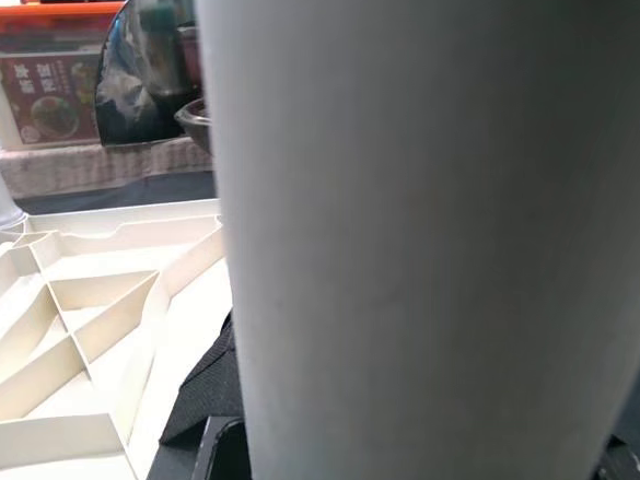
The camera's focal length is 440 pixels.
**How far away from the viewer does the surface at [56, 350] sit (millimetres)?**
311 mm from the camera.

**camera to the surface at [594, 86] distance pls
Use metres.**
Depth: 0.037 m.

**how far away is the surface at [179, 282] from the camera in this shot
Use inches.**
I'd say 15.8 in.

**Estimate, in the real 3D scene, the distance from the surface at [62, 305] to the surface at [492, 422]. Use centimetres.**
About 40.0 cm.

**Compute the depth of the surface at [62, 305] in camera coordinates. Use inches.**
Somewhere near 14.7 in.

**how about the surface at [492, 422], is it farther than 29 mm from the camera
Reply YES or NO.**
YES

